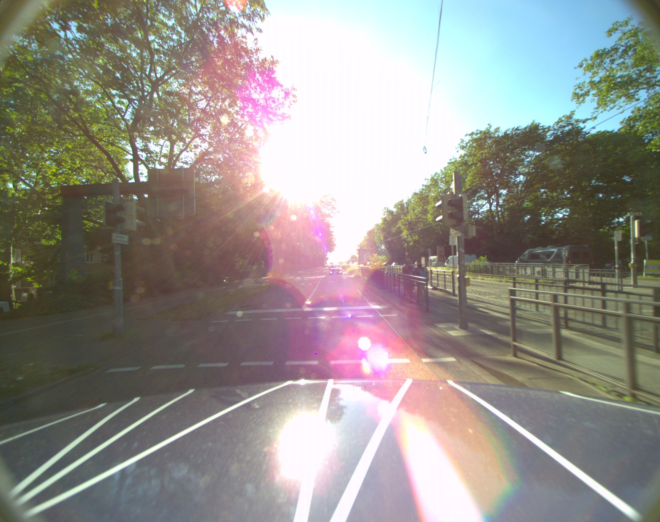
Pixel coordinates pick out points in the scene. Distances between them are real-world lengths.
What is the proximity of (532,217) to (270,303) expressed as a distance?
33.4 meters

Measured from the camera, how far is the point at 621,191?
1198 inches

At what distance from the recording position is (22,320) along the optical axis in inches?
284

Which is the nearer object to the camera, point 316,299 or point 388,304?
point 388,304

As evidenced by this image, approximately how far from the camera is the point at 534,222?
27.8 meters

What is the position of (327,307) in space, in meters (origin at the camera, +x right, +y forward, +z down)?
(-0.14, 9.32, 1.75)

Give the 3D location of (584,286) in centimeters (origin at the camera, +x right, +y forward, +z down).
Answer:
(1410, 1292, 128)

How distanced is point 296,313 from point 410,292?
4.53 meters

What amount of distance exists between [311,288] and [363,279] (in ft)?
19.4

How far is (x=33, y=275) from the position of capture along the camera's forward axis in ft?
67.6

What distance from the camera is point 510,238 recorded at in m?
35.5

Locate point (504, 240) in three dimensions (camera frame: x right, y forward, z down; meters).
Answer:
(26.10, 34.99, -3.45)

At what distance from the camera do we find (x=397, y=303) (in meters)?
8.93

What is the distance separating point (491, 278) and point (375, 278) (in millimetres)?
9331

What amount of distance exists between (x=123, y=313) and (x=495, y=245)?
4315 cm

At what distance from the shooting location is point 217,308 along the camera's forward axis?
29.0 ft

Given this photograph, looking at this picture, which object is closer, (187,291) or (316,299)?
(316,299)

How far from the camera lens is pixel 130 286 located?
10.6 metres

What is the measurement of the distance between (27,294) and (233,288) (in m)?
31.5

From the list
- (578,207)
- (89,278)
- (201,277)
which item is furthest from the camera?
(578,207)

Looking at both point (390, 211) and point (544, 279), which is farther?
point (390, 211)

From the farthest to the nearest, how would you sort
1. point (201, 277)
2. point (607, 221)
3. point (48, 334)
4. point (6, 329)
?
point (607, 221) → point (201, 277) → point (6, 329) → point (48, 334)

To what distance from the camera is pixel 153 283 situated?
1191cm
